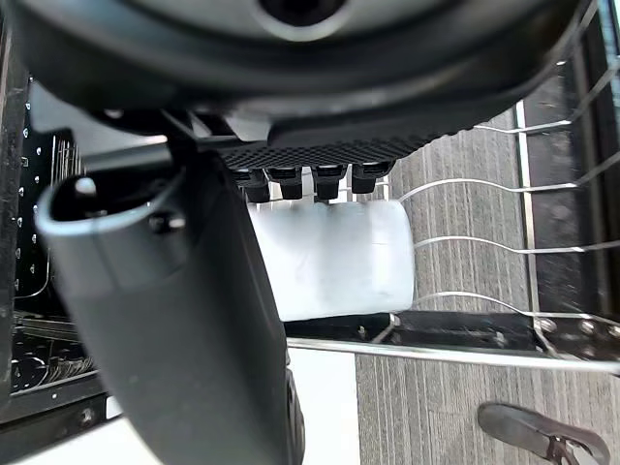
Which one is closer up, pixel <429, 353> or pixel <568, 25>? pixel <568, 25>
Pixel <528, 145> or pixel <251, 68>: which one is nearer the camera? pixel <251, 68>
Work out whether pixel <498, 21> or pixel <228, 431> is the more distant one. pixel <228, 431>
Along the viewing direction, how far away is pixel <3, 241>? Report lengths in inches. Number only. 6.8
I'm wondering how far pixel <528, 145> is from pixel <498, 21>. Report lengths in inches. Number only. 7.7
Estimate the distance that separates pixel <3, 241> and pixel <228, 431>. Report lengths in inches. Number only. 8.1
